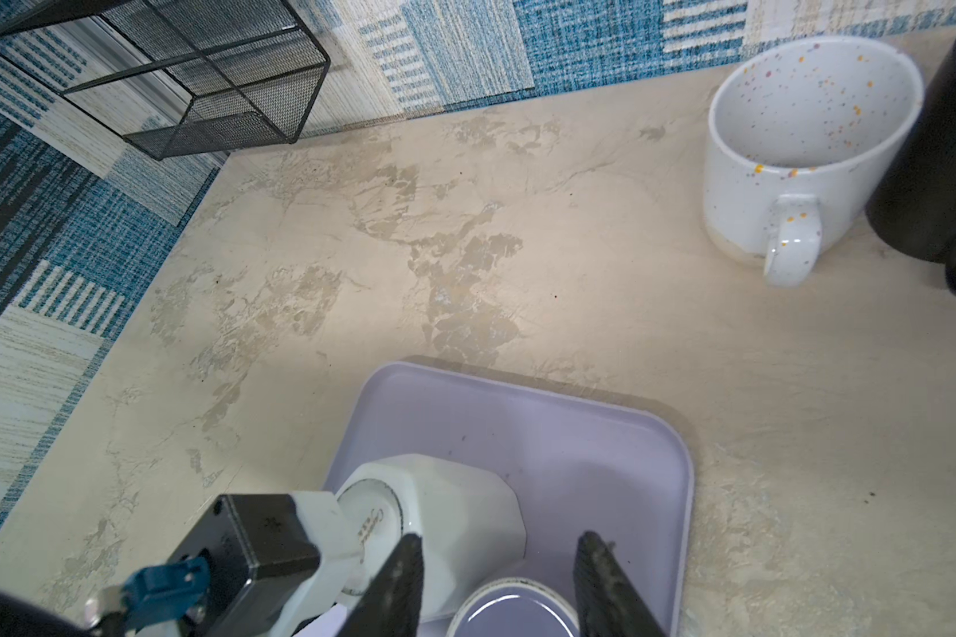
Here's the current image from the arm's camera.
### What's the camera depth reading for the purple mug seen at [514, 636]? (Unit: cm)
16.4

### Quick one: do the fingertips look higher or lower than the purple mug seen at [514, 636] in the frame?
Higher.

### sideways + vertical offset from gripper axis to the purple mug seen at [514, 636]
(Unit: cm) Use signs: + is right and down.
0.8, 9.1

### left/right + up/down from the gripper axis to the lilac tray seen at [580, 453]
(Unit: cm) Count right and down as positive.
5.8, 9.6

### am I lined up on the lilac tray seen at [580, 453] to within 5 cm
Nope.

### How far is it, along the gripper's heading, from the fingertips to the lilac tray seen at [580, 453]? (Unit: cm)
14.1

